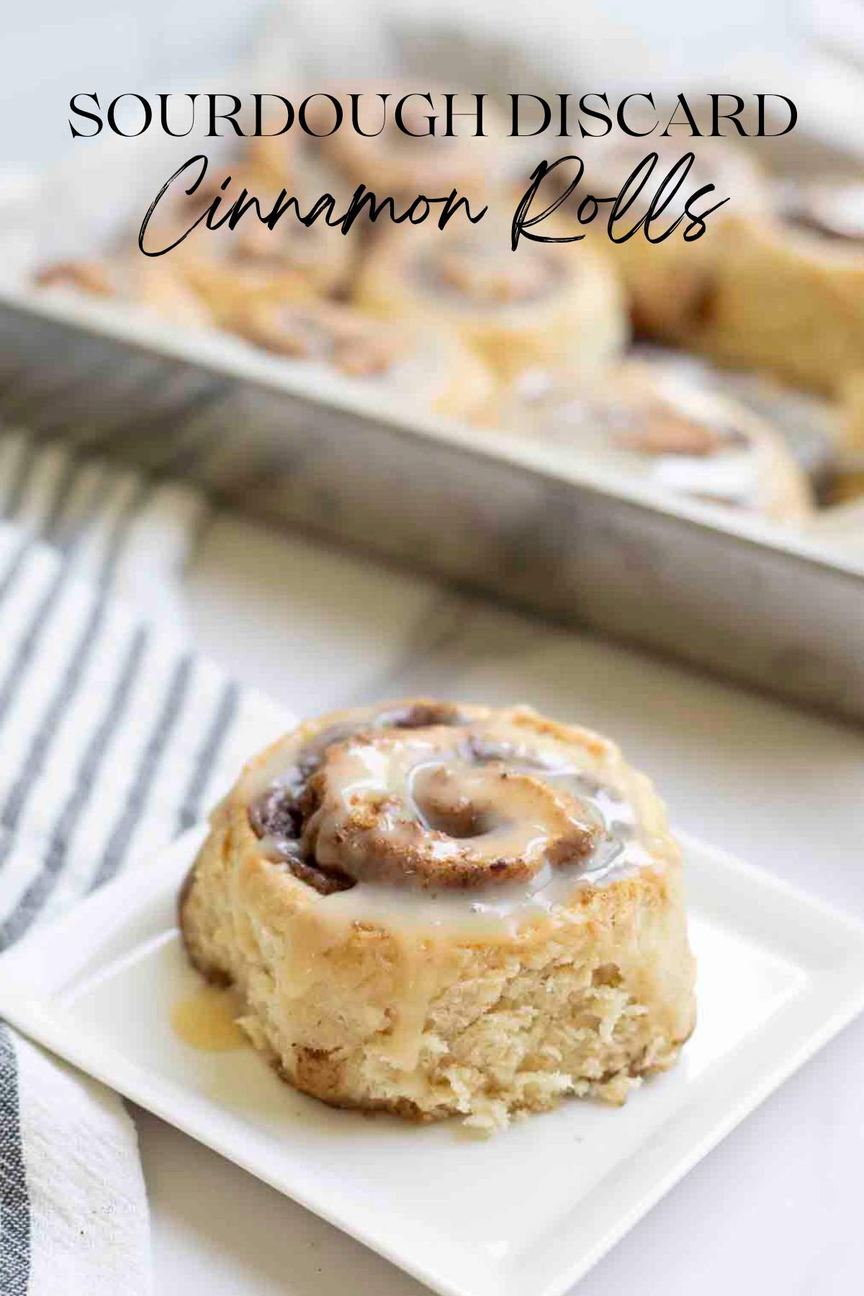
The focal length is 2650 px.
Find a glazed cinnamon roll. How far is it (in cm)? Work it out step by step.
Location: (448, 914)
Opposite edges: (196, 863), (693, 965)
Apparent span = √((693 - 196)² + (965 - 863)²) = 507 px
Actual span ≈ 8.0 cm
Distance from the camera = focal length × actual span / apparent span = 2650 × 8.0 / 507 = 41.8 cm
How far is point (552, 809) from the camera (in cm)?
42.4
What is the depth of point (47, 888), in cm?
46.7
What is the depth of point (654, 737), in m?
0.552
